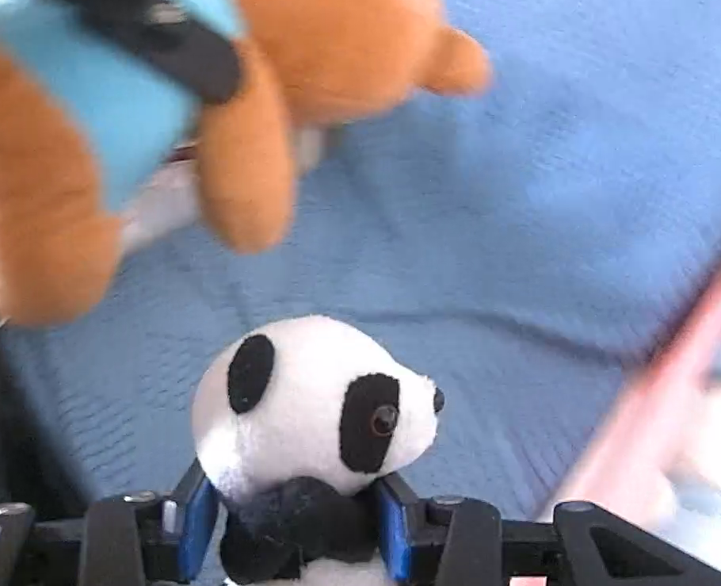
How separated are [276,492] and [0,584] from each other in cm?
5.6

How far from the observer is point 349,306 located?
444 millimetres

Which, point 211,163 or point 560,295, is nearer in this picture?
point 211,163

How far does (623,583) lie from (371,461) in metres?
0.057

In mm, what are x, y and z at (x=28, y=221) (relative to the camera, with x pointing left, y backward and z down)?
(79, -125, -19)

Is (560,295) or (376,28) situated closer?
(376,28)

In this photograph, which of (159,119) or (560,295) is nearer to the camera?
(159,119)

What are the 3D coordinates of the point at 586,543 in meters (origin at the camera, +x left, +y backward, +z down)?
(-0.035, -0.078, 0.036)

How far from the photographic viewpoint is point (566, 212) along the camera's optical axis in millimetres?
389

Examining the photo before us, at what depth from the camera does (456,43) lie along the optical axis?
219mm

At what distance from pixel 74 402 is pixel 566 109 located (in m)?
0.372

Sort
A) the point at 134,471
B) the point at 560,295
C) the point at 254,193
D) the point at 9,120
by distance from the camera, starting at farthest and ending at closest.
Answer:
the point at 560,295 > the point at 134,471 > the point at 254,193 > the point at 9,120

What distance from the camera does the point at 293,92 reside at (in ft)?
0.587

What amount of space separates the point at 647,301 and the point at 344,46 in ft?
1.069

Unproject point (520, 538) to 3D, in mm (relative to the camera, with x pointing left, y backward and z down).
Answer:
(-27, -87, 39)

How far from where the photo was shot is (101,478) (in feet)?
0.983

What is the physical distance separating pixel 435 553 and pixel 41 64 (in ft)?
0.449

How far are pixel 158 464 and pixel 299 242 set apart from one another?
21.5 centimetres

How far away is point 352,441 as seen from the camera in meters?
0.109

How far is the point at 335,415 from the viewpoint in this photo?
0.355 ft

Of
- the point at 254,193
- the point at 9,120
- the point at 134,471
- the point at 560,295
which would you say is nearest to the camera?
the point at 9,120

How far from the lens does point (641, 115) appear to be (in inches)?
13.38

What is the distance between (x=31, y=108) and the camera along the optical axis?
121 mm
